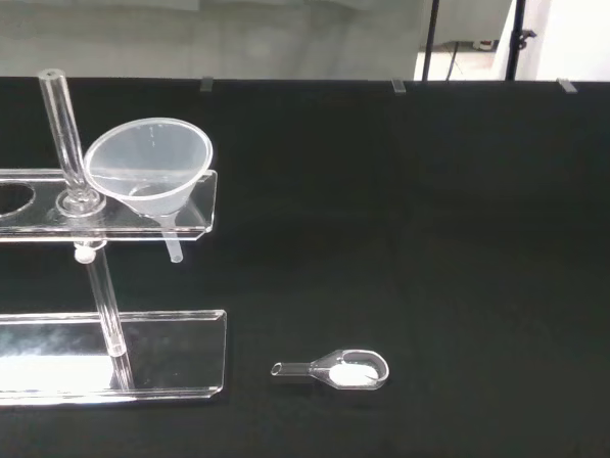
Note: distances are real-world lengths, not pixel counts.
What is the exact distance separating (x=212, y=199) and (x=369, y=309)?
0.244m

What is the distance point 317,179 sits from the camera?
31.98 inches

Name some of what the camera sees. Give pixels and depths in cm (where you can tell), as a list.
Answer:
- black cloth (466,234): 73.9 cm
- transparent funnel stand (98,335)
- clear funnel (148,172)
- small clear scoop (345,369)

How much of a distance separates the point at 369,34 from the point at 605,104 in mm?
567

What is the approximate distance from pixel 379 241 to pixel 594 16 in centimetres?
78.0

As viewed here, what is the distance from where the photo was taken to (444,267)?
0.695 meters

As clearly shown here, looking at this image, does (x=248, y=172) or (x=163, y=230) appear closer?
(x=163, y=230)

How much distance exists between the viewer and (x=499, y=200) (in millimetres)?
792

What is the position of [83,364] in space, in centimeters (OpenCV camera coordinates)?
(-20.3, 12.4, 57.6)

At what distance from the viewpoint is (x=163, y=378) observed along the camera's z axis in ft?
1.863

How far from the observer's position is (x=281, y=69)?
4.714 ft

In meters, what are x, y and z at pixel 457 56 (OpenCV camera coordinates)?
(0.624, -0.708, 2.570)

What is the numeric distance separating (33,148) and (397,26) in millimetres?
855

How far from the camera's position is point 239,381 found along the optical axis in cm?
56.9

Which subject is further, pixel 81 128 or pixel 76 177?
pixel 81 128

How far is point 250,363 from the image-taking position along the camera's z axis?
58.5cm

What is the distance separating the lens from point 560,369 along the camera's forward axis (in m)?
0.596
